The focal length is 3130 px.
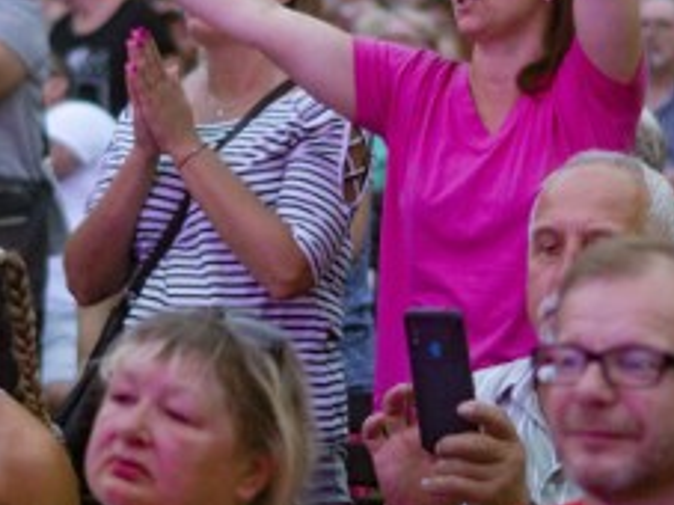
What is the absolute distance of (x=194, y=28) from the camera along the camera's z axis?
595 centimetres

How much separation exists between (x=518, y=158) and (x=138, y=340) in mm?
1333

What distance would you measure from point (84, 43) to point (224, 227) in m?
4.72

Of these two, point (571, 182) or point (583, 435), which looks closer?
point (583, 435)

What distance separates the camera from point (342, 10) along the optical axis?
18156mm

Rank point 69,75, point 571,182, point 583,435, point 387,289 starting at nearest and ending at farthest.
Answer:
point 583,435 → point 571,182 → point 387,289 → point 69,75

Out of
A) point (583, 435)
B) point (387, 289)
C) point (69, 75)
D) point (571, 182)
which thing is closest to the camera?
point (583, 435)

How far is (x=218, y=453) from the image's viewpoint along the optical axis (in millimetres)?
4211

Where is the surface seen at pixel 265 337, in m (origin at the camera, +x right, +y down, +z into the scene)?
(-0.10, 0.12, 4.32)

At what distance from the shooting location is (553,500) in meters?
5.03

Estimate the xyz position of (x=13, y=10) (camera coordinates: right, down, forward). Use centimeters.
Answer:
(-81, -60, 775)

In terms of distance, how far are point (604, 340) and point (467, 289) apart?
157cm

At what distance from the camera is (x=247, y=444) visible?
4.24 metres

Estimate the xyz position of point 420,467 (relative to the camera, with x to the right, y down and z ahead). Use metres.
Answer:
(0.12, 0.32, 4.63)

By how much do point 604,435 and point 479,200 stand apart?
161 cm

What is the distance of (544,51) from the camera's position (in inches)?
216

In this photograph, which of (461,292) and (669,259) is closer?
(669,259)

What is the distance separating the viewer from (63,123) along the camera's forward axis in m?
9.48

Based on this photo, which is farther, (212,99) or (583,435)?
(212,99)

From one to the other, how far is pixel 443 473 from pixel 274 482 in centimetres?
32

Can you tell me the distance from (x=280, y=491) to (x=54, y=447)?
1.48 meters

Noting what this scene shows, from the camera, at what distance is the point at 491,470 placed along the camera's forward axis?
4.49 m

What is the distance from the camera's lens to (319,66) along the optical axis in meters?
5.61
